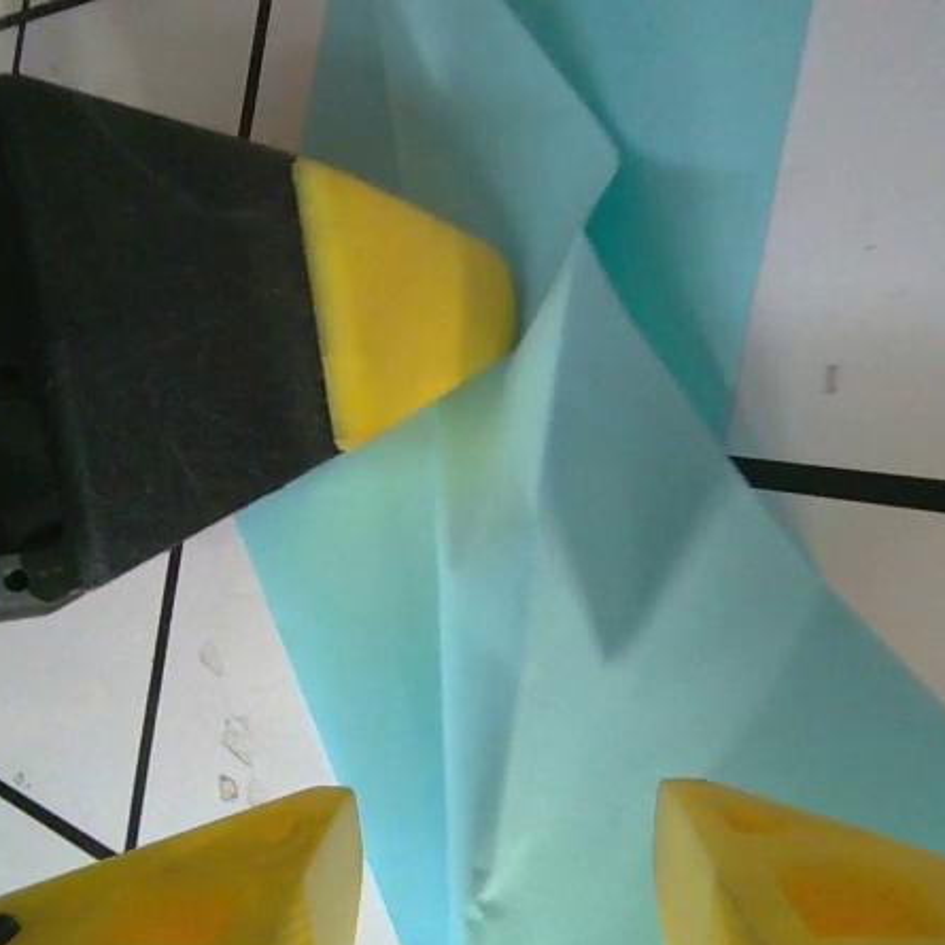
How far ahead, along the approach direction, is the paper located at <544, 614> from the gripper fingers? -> 4.0 centimetres
